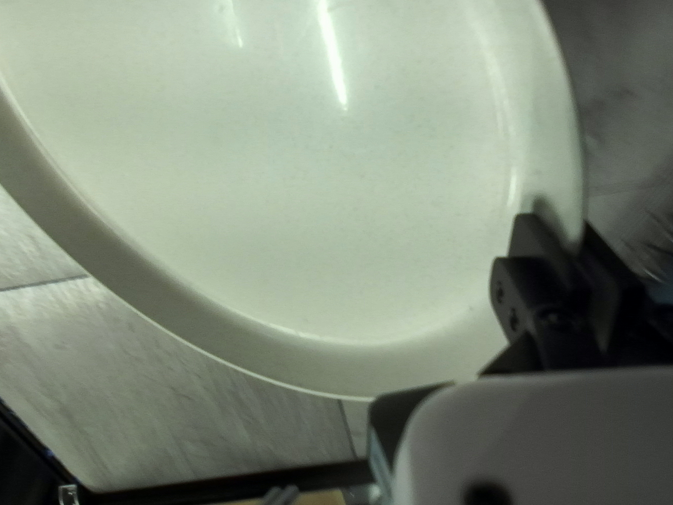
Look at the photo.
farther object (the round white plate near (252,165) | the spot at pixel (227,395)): The spot at pixel (227,395)
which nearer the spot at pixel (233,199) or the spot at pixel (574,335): The spot at pixel (574,335)
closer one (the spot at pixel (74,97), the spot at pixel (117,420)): The spot at pixel (74,97)
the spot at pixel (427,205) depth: 18.0 cm
